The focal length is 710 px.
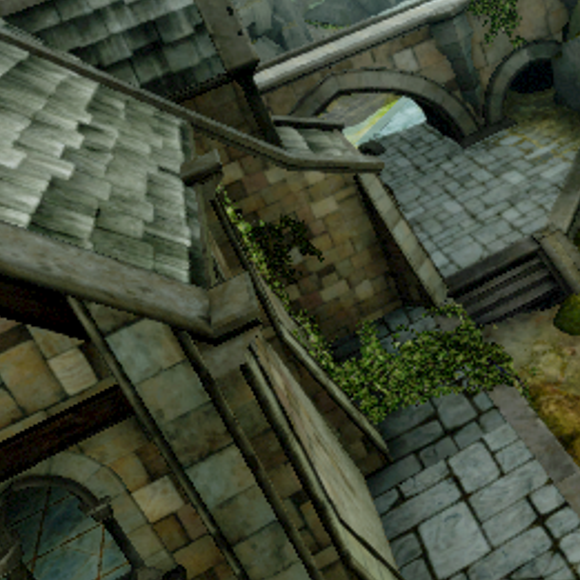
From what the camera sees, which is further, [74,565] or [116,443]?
[74,565]

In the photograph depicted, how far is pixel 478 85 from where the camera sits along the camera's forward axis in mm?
24579

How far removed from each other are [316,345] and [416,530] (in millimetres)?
5301

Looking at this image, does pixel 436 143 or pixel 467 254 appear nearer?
pixel 467 254

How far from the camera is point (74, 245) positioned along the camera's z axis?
23.9 feet

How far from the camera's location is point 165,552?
8.30 meters

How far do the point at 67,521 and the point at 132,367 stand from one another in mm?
4308

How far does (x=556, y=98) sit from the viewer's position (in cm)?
2507

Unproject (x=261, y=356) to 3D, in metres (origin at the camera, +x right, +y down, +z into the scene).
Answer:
(-0.36, 0.94, 11.75)

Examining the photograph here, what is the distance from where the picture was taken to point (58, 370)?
23.7 ft

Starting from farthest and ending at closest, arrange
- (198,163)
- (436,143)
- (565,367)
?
(436,143)
(565,367)
(198,163)

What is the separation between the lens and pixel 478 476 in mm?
13241

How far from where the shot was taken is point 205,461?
7658 mm

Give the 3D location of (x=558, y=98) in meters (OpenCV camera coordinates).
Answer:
(10.10, -7.06, 24.85)

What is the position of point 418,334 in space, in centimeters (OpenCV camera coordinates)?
(307, 99, 1702)

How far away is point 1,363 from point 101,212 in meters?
2.27

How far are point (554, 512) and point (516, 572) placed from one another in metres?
1.13

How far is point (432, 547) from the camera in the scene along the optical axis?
496 inches

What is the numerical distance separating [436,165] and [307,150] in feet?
28.2

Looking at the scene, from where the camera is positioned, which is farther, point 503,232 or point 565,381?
point 503,232

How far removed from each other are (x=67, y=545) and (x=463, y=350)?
8838 millimetres

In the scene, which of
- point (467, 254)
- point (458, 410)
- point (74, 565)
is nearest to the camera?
point (74, 565)

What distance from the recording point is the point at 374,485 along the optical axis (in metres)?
14.3
